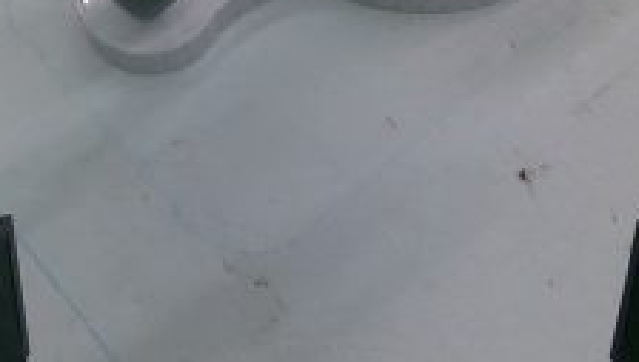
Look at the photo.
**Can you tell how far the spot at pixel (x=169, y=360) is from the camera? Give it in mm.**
217 mm

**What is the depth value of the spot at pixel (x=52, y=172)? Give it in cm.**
23.4 cm

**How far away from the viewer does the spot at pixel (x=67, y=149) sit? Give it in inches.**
9.4 in

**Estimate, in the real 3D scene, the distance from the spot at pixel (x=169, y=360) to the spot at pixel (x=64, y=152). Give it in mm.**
92 mm

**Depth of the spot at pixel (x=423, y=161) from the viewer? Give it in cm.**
25.4 cm

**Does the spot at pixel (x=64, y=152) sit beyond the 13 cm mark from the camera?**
yep

